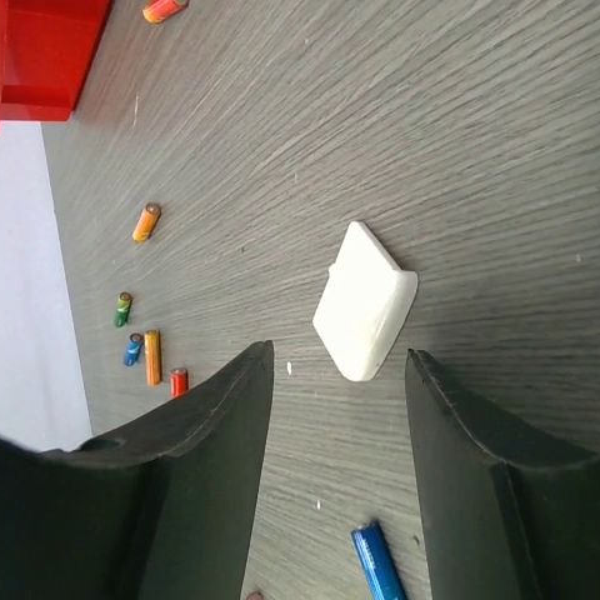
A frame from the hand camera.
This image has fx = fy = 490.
Question: The blue battery at pixel (x=368, y=538) sits on which side of the fingers, left or right?
Answer: right

Question: Report fingertip-to-small white cover at pixel (x=368, y=294) range. Report lengths in mm. Just the number.
Answer: 27

Question: Compute the lateral displacement of the orange-red battery at pixel (x=179, y=378) from the center of the fingertips. Report lengths in mm.
Answer: 109 to the left

Question: How far must you still advance to be level with the orange-red battery at pixel (x=179, y=378), in mm? Just the number.
Answer: 86

